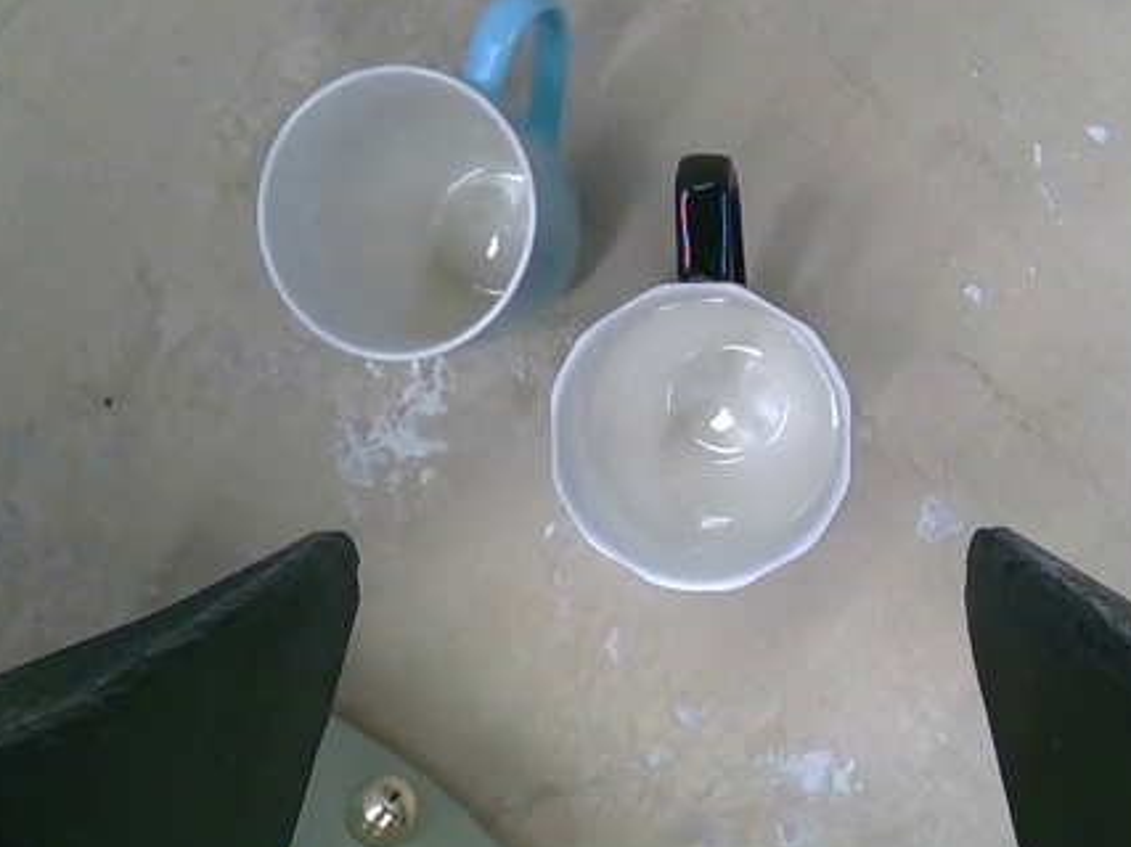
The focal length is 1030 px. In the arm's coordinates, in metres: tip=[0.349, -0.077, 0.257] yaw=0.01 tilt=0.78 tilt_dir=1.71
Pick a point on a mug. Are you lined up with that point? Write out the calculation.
Mug: at (697, 411)
Spot straight below the gripper: (770, 413)
Gap right in the image: about -0.027 m
Gap up in the image: about 0.000 m
Image right, in the arm's axes = (cos(yaw), sin(yaw)) = (cos(0.01), sin(0.01)) = (1.000, 0.010)
Image up, in the arm's axes = (-sin(yaw), cos(yaw)) = (-0.010, 1.000)
Move = gap right * image right + gap up * image up = -0.027 * (1.000, 0.010) + 0.000 * (-0.010, 1.000) = (-0.027, 0.000) m
Target = tip + move = (0.349, -0.077) + (-0.027, 0.000) = (0.322, -0.077) m
Distance to move = sqrt((-0.027)^2 + 0.000^2) = 0.027 m
Lined up (within 0.02 m)? 0.027 >= 0.02, so no
